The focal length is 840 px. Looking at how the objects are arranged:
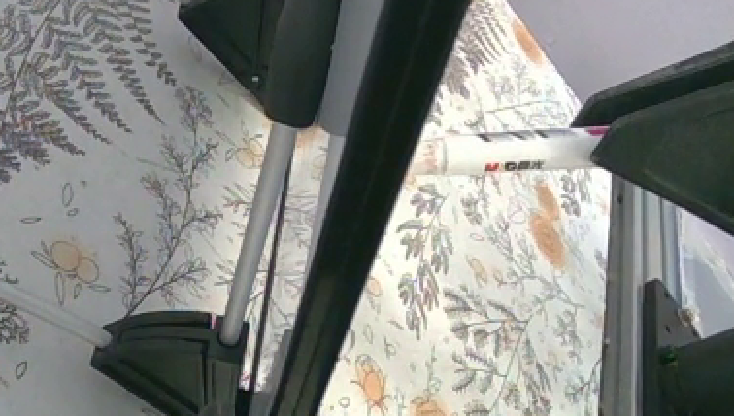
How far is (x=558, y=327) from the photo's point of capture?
48.2 centimetres

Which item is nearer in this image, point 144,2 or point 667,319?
point 144,2

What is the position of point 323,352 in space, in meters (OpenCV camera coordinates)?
(-0.005, 0.016, 0.093)

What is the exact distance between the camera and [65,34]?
0.283 m

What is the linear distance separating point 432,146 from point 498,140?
0.054 ft

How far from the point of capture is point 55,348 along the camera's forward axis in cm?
21.7

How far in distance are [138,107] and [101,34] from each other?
0.030 m

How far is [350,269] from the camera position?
0.275 ft

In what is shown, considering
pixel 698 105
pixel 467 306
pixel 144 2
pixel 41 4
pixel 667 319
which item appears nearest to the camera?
pixel 698 105

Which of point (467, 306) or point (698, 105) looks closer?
point (698, 105)

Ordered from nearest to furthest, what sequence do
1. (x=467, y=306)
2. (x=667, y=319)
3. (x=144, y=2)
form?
1. (x=144, y=2)
2. (x=467, y=306)
3. (x=667, y=319)

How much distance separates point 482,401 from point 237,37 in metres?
0.190

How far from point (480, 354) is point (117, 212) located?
0.201 meters

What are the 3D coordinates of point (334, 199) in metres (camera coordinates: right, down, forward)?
(-0.003, -0.001, 0.078)

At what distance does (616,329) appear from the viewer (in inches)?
21.59

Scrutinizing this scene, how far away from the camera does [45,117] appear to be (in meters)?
0.257

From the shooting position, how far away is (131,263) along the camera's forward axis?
0.834ft

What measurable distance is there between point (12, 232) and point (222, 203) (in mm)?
92

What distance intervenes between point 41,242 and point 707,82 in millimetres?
183

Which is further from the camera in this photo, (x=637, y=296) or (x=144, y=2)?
(x=637, y=296)

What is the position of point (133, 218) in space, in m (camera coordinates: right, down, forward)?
(-0.076, 0.003, 0.265)

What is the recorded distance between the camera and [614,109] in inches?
8.84

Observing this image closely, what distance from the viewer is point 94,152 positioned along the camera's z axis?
0.266 meters
